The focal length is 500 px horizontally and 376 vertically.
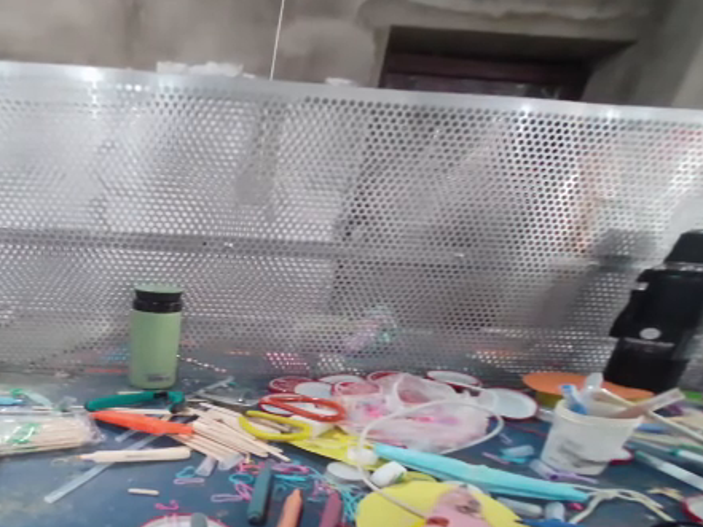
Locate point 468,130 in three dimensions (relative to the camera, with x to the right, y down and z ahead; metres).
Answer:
(0.129, -0.207, 0.809)

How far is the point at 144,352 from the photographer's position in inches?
24.45

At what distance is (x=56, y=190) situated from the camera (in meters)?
0.62

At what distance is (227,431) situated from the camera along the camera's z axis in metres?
0.49

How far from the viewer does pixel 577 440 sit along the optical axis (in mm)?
544

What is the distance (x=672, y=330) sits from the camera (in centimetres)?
84.9

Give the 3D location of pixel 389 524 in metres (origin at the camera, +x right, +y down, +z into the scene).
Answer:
(0.039, 0.258, 0.356)

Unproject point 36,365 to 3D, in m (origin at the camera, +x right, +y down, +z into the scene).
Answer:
(-0.459, 0.182, 0.639)

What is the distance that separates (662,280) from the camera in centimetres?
87.0

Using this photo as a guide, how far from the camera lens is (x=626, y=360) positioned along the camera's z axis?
0.88 m

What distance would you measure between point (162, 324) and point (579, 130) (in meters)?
0.63

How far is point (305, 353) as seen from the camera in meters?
0.92

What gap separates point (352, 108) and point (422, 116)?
3.75 inches

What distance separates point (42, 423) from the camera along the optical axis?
0.39 meters
